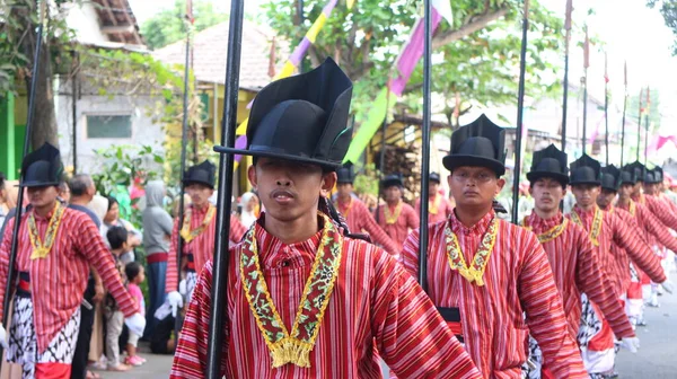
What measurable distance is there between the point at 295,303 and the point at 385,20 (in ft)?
41.5

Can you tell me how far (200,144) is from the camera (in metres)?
16.2

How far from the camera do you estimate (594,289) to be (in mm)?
6355

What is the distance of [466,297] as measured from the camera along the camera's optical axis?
5039 millimetres

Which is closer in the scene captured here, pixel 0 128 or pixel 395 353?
pixel 395 353

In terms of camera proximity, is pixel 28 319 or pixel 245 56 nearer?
pixel 28 319

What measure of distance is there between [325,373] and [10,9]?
8.55 m

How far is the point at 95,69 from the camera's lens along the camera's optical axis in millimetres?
14000

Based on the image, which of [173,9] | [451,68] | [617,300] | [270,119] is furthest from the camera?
[173,9]

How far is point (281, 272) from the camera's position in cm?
332

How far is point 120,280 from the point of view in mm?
7055

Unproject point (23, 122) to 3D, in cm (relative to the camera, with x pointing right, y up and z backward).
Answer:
(-500, 106, -1641)

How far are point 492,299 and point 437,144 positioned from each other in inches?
1225

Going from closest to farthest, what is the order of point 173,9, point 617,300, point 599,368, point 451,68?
1. point 617,300
2. point 599,368
3. point 451,68
4. point 173,9

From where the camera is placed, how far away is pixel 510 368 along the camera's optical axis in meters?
5.00

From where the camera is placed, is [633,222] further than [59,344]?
Yes

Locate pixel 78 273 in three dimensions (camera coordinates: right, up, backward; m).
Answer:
(-1.82, -0.59, -7.23)

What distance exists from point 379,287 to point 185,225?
6.98 metres

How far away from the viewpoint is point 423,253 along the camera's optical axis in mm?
4617

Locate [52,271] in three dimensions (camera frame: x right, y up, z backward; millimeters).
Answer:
(-1950, -558, -7062)

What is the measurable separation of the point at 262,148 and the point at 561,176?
4.55m

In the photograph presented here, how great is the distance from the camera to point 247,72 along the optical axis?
23219 mm

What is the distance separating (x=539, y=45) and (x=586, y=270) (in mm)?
11923
